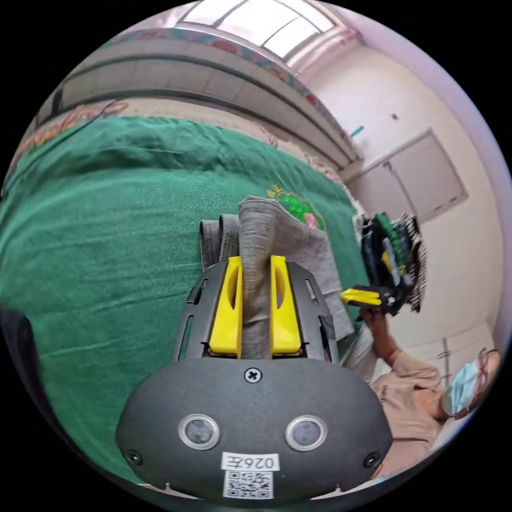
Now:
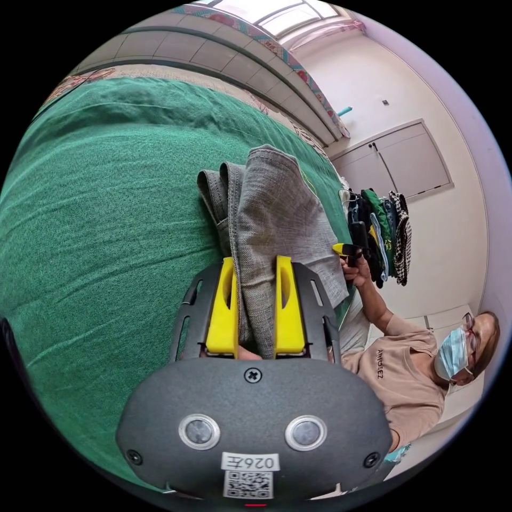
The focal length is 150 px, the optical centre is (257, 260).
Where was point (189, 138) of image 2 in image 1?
[196, 183]
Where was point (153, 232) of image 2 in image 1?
[163, 273]
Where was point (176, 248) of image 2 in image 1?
[180, 286]
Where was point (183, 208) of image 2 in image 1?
[188, 252]
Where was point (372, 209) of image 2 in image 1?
[384, 235]
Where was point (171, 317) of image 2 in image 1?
[171, 341]
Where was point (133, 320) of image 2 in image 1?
[142, 339]
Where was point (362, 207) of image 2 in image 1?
[375, 233]
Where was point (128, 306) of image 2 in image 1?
[140, 328]
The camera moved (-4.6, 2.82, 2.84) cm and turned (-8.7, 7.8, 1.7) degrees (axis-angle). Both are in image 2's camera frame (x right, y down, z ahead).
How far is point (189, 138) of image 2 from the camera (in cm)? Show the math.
Match in image 1: (196, 183)
Lens distortion: too large to triangulate
Depth ≈ 21.1 cm
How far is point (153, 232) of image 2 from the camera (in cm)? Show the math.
Match in image 1: (163, 273)
Lens distortion: too large to triangulate
Depth ≈ 15.5 cm
